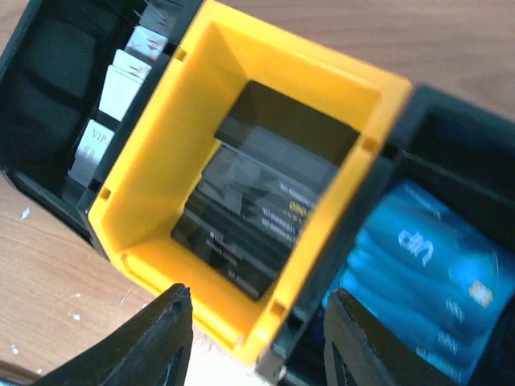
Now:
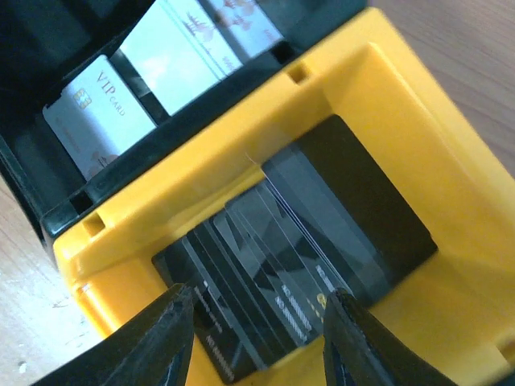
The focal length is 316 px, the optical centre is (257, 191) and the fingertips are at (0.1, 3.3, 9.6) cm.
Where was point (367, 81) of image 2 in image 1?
[237, 46]
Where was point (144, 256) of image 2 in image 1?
[163, 234]
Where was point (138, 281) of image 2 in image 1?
[169, 255]
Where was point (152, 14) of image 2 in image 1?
[109, 79]
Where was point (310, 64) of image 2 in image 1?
[184, 47]
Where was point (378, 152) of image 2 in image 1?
[292, 90]
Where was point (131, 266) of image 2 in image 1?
[158, 245]
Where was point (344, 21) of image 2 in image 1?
[194, 14]
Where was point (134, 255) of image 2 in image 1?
[154, 232]
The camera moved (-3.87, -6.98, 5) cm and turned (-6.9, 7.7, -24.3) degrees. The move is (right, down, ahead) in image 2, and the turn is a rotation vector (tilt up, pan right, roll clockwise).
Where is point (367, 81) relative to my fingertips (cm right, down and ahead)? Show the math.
In image 1: (237, 46)
Lens distortion: small
Without the rotation = (237, 46) rotated by (6.9, -7.7, 24.3) degrees = (267, -7)
Shift in x = 267 - 367 = -100 px
Pixels from centre = 267 - 257 = 10 px
Depth = (focal length × move right - pixels from centre × move ahead) / shift = (316 × (-3.87) - 10 × 5) / (-100) = (-1222.92 - 50) / (-100) = -1272.92 / (-100) = 12.7 cm
Right of the camera = (x - centre x) × depth / focal length = (367 - 257) × 12.7 / 316 = 4.4 cm
Down from the camera = (y - centre y) × depth / focal length = (81 - 191) × 12.7 / 316 = -4.4 cm
Offset = (right, down, depth) - fingertips = (4.4, -4.4, 12.7) - (0.1, 3.3, 9.6) = (4.3, -7.7, 3.1) cm
Between the fingers? no
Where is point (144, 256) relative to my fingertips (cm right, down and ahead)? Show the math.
In image 1: (163, 234)
Lens distortion: small
Without the rotation = (163, 234) rotated by (6.9, -7.7, 24.3) degrees = (114, 144)
Shift in y = 144 - 256 = -112 px
Pixels from centre = 144 - 191 = -47 px
Depth = (focal length × move down - pixels from centre × move ahead) / shift = (316 × (-6.98) - (-47) × 5) / (-112) = (-2205.68 - (-235)) / (-112) = -1970.68 / (-112) = 17.6 cm
Right of the camera = (x - centre x) × depth / focal length = (144 - 257) × 17.6 / 316 = -6.3 cm
Down from the camera = (y - centre y) × depth / focal length = (256 - 191) × 17.6 / 316 = 3.6 cm
Offset = (right, down, depth) - fingertips = (-6.3, 3.6, 17.6) - (0.1, 3.3, 9.6) = (-6.4, 0.3, 8.0) cm
Between the fingers? no
